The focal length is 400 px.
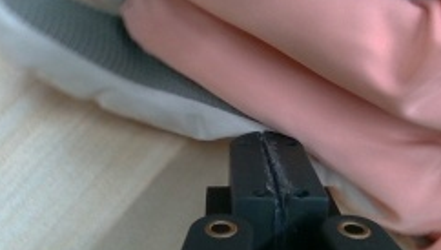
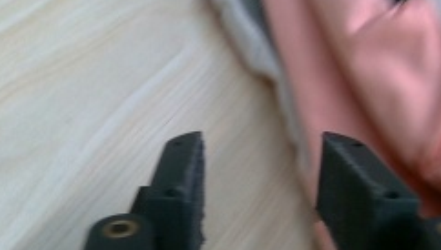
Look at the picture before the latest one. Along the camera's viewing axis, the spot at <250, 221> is 3.1 inches out.
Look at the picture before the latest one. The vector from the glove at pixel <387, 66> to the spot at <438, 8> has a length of 0.6 inches.
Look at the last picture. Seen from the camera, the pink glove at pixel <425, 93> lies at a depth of 5.6 inches.
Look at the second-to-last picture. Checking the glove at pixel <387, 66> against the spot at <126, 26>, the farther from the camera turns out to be the spot at <126, 26>.
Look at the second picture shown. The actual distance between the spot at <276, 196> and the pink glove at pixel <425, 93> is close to 2.7 inches.
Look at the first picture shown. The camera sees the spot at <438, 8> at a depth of 3.1 inches.
